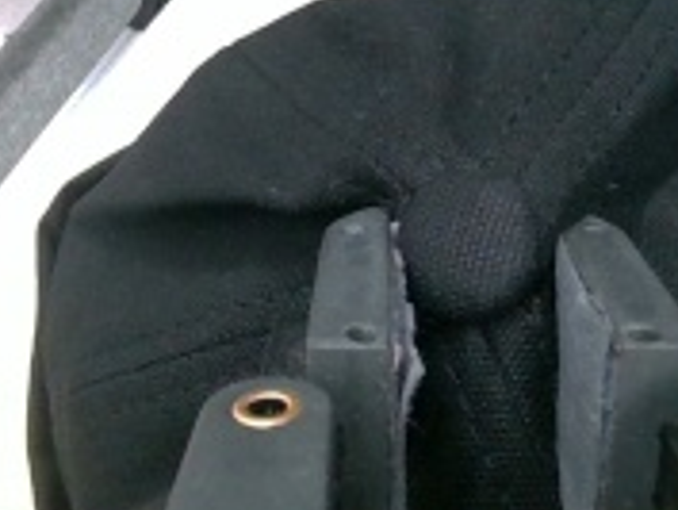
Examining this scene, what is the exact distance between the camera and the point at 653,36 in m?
0.118

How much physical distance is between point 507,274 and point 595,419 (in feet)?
0.070

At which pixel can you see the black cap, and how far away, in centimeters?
(645, 136), 11.0 centimeters

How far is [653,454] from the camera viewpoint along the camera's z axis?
78 millimetres

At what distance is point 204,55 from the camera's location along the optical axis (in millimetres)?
523

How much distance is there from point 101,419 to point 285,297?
0.094ft

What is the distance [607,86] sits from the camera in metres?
0.113

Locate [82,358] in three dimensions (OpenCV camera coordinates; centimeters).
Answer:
(-3.5, 1.4, 11.7)

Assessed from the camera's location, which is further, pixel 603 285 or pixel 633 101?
pixel 633 101

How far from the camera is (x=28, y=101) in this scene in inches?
55.84

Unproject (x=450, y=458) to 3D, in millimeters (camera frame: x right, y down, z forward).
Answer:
(13, 23, 95)

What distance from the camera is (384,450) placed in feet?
0.261

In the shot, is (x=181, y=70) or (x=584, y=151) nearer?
(x=584, y=151)

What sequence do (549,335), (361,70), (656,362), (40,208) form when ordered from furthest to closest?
(40,208)
(361,70)
(549,335)
(656,362)

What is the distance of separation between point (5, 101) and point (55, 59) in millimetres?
110

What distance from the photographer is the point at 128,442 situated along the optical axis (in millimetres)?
108

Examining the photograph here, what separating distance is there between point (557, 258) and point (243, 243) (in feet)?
0.148

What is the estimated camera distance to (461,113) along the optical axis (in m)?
0.116
